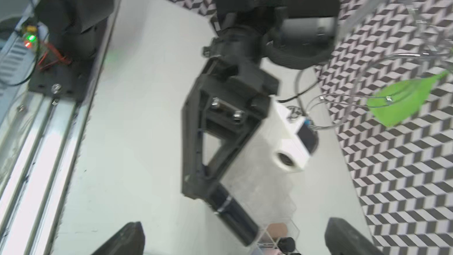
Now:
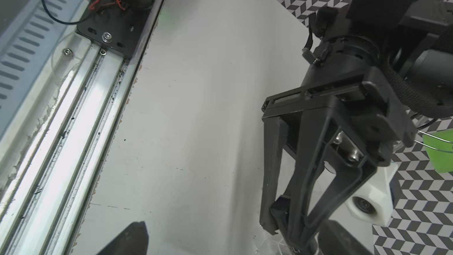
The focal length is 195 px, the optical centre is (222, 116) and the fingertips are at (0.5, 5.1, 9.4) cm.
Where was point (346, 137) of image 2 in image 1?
[222, 101]
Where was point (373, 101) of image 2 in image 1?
[231, 68]
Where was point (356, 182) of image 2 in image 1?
[246, 135]
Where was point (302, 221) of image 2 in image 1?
[198, 176]
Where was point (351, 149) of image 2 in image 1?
[233, 110]
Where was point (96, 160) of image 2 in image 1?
[60, 194]
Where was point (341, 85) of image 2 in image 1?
[210, 65]
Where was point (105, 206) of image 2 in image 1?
[72, 233]
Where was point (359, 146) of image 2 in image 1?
[237, 106]
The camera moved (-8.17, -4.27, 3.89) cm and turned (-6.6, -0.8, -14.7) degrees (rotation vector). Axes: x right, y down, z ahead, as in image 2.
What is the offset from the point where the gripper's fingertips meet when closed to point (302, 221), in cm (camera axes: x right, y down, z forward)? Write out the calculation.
Match in image 1: (198, 176)
Lens distortion: small
Without the rotation = (198, 176) rotated by (6.6, 0.8, 14.7) degrees = (190, 145)
Disparity in x = 190 - 302 = -112 px
Pixels from centre = 190 - 222 = -32 px
Depth = (focal length · move right - pixels from centre · move ahead) / disparity = (195 · (-8.17) - (-32) · 3.89) / (-112) = (-1593.15 - (-124.48)) / (-112) = -1468.67 / (-112) = 13.1 cm
Right of the camera ≈ 5.3 cm
Down from the camera ≈ 6.6 cm
From the fingertips = (right, down, depth) - fingertips = (5.3, 6.6, 13.1) - (0.5, 5.1, 9.4) = (4.8, 1.5, 3.7) cm
Would the fingertips close on that exact spot? no
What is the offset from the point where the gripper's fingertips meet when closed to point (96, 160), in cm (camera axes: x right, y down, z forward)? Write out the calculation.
Match in image 1: (60, 194)
Lens distortion: small
Without the rotation = (60, 194) rotated by (6.6, 0.8, 14.7) degrees = (58, 128)
Disparity in x = 58 - 96 = -38 px
Pixels from centre = 58 - 222 = -164 px
Depth = (focal length · move right - pixels from centre · move ahead) / disparity = (195 · (-8.17) - (-164) · 3.89) / (-38) = (-1593.15 - (-637.96)) / (-38) = -955.19 / (-38) = 25.1 cm
Right of the camera ≈ -16.4 cm
Down from the camera ≈ 5.3 cm
From the fingertips = (right, down, depth) - fingertips = (-16.4, 5.3, 25.1) - (0.5, 5.1, 9.4) = (-16.9, 0.2, 15.7) cm
Would the fingertips close on that exact spot? no
